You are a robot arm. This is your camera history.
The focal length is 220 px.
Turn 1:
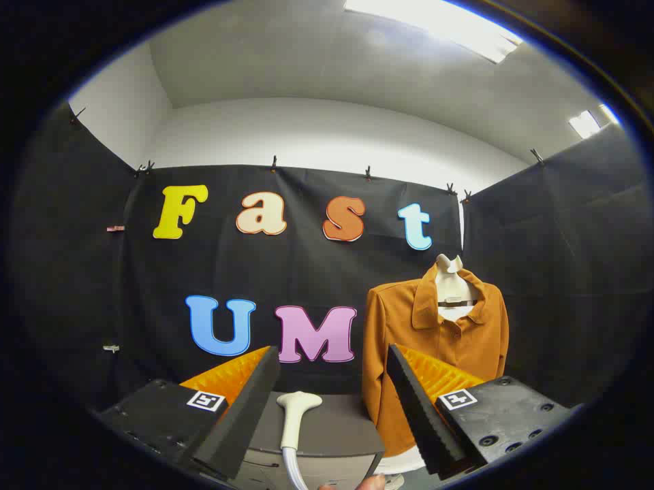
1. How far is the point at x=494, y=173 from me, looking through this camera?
1449 millimetres
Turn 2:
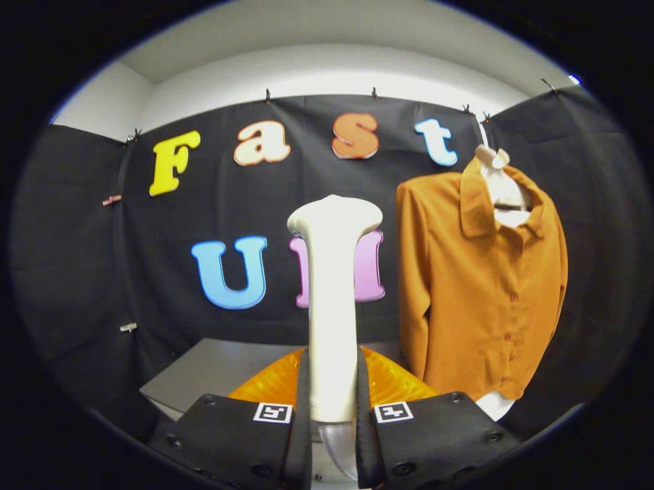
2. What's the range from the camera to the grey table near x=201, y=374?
338 millimetres
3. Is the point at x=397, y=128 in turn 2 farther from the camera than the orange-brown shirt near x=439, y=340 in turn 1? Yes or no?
yes
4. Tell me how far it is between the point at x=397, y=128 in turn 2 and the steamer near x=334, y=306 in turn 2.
1011 millimetres
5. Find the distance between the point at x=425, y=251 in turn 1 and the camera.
1099 millimetres
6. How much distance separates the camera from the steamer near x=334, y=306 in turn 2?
131 millimetres
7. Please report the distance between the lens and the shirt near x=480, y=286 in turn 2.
299 millimetres
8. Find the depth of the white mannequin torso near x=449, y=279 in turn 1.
468 millimetres
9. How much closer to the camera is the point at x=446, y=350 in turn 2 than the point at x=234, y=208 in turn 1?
644 millimetres
